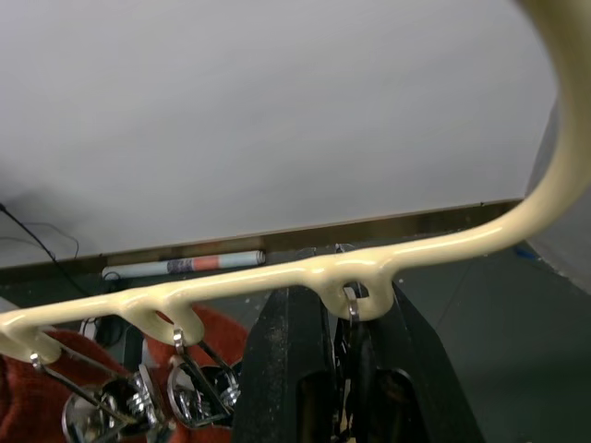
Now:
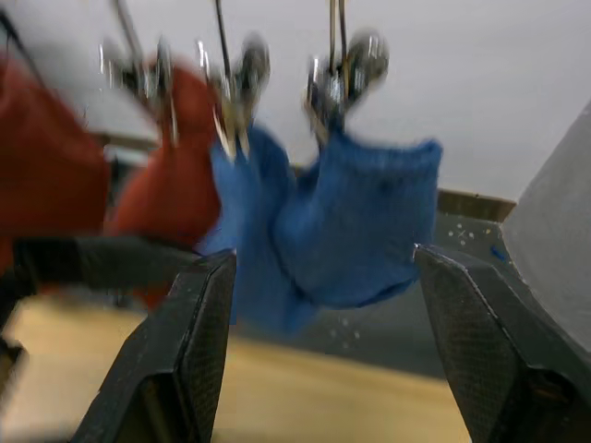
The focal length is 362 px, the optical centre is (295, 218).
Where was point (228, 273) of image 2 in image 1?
on the gripper
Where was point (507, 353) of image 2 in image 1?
on the gripper
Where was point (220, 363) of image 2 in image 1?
on the gripper
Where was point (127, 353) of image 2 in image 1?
on the gripper
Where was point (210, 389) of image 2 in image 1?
on the gripper
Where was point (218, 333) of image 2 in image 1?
on the gripper
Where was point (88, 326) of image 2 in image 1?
out of view
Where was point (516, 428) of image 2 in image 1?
on the gripper
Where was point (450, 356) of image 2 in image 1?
on the gripper
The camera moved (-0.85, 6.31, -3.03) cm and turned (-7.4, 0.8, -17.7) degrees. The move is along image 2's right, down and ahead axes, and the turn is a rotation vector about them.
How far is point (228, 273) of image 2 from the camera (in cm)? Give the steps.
Match in image 1: it moves with the camera, so can't triangulate
Estimated depth ≈ 8.9 cm
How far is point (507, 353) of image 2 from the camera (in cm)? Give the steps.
Match in image 1: it moves with the camera, so can't triangulate
Estimated depth ≈ 6.1 cm
